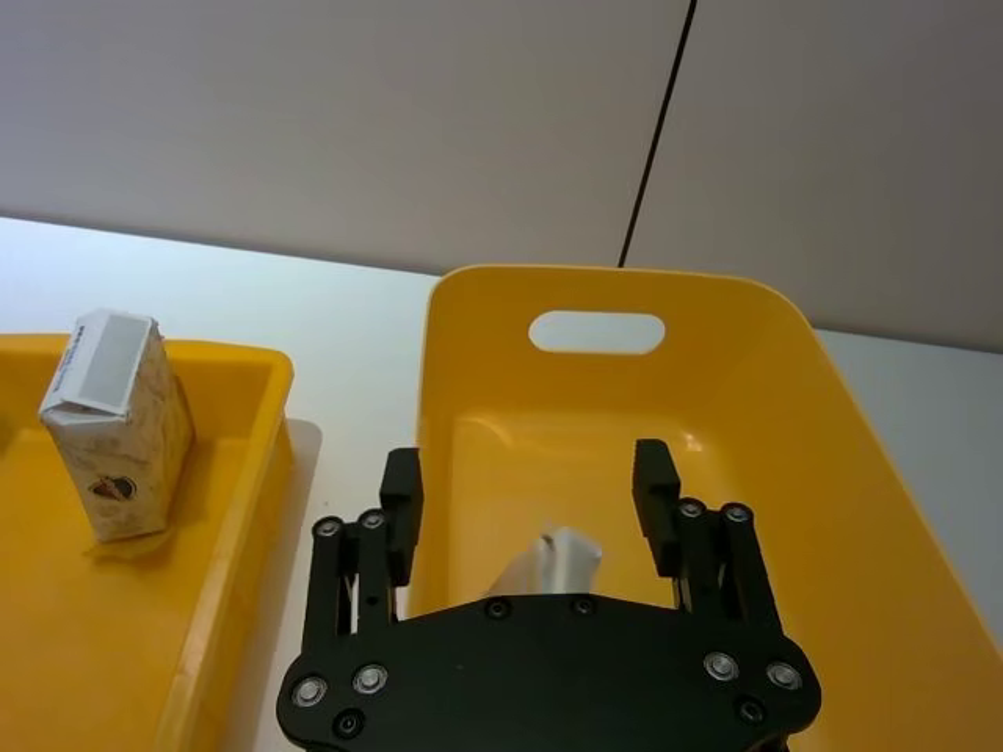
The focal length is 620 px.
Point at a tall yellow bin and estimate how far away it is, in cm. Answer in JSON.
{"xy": [530, 430], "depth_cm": 40.6}
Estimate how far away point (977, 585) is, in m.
0.370
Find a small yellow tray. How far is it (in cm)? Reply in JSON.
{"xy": [123, 635], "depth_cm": 29.1}
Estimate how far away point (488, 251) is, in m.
0.504
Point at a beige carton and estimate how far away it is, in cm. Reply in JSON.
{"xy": [116, 419], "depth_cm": 25.7}
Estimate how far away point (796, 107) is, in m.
0.404
